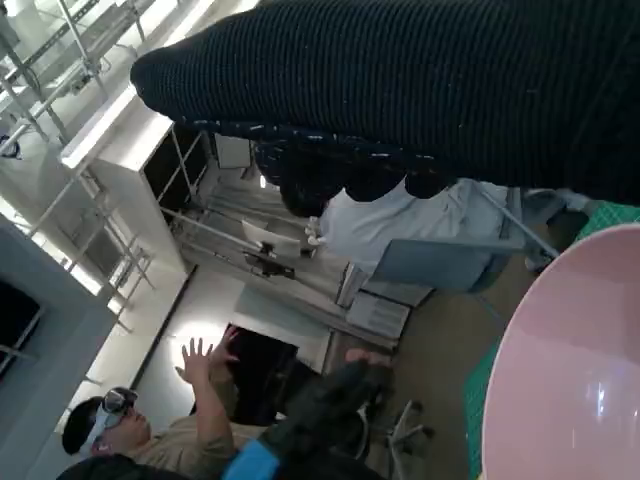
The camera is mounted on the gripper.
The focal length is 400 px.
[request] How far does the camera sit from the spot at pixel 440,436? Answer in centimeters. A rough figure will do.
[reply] 229cm
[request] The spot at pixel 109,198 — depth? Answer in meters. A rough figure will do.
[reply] 3.32m
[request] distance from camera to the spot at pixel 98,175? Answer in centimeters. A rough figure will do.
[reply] 310cm
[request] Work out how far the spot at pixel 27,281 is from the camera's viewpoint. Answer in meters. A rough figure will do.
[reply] 2.69m
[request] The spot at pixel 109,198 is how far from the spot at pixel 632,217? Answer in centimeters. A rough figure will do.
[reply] 360cm
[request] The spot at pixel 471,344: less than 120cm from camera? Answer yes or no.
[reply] no
